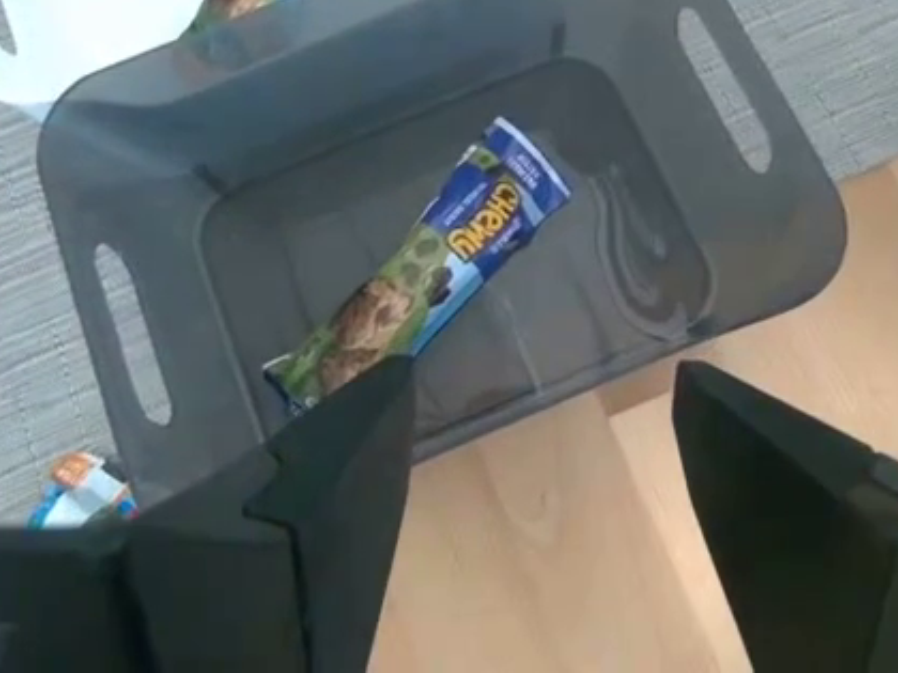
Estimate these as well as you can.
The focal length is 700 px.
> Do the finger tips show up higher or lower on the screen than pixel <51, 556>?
higher
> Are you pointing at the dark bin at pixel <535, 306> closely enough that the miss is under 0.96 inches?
no
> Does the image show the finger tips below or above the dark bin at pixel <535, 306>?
below
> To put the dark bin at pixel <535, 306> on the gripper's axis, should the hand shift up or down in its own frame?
down
